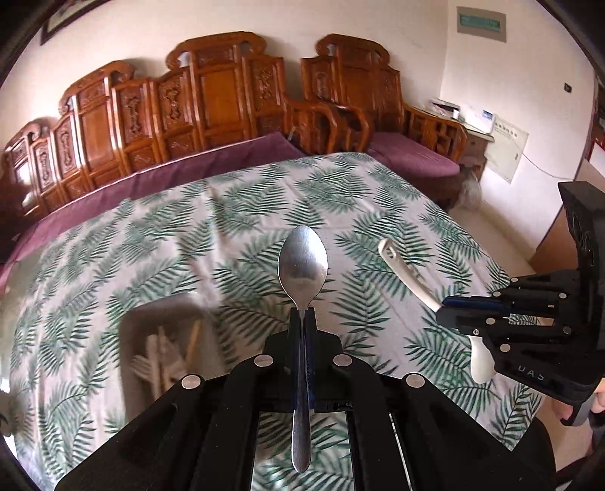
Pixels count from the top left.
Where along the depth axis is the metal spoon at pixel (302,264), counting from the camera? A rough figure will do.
Looks like 14 cm.

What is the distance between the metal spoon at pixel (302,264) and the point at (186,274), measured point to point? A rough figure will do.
Around 26 cm, point to point.

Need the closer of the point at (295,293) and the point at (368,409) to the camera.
Going with the point at (368,409).

